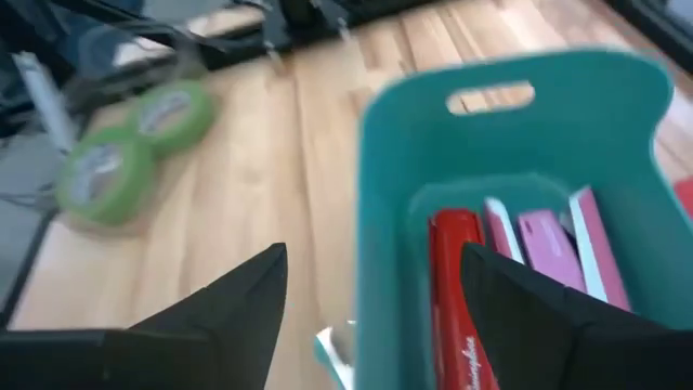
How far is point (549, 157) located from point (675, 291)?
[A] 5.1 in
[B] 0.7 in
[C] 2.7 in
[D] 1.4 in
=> A
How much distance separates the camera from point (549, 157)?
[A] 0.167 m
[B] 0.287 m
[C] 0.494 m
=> B
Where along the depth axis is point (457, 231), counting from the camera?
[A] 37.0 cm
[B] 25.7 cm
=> B
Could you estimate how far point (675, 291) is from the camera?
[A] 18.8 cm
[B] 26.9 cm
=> A
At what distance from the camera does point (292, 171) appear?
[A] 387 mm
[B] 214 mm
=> A
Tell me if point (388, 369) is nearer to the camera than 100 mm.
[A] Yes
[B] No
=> B
